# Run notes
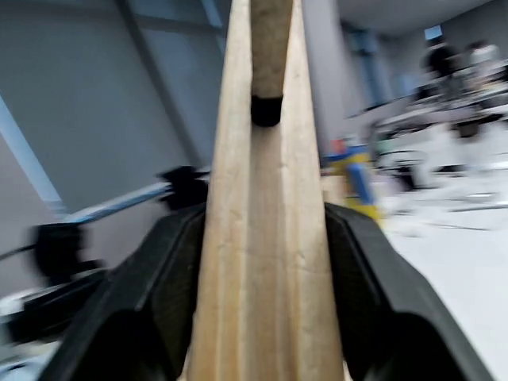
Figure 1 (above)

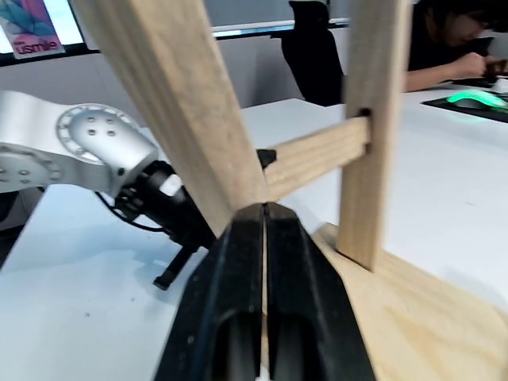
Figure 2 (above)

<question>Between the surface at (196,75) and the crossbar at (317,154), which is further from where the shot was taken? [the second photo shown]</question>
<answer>The crossbar at (317,154)</answer>
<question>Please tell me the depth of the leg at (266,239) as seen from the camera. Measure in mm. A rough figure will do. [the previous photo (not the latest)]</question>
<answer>75 mm</answer>
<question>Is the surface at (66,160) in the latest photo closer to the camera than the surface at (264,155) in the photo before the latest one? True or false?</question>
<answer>False</answer>
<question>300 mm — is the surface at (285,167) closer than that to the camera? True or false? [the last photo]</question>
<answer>True</answer>
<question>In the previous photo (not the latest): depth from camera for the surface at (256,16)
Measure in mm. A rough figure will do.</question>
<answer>64 mm</answer>
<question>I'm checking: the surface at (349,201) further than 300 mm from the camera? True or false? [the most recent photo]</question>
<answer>False</answer>
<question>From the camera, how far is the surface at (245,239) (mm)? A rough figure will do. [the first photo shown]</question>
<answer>75 mm</answer>
